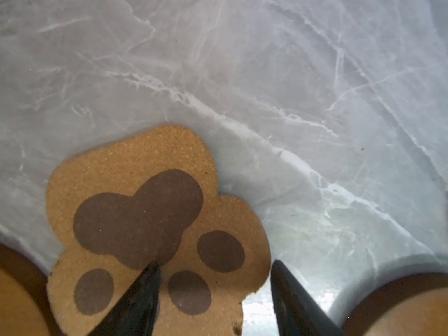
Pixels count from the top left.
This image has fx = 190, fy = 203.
i need the depth for point (437, 95) Answer: Approximately 4.0 inches.
If you stretched a string from the paw coaster at (134, 174) straight to point (425, 272), how long would it be? Answer: Approximately 6.4 inches.
Along the viewing direction, how far away is the paw coaster at (134, 174)? Answer: Approximately 3.7 inches.
Let me know the depth of point (72, 181). Answer: Approximately 3.7 inches.
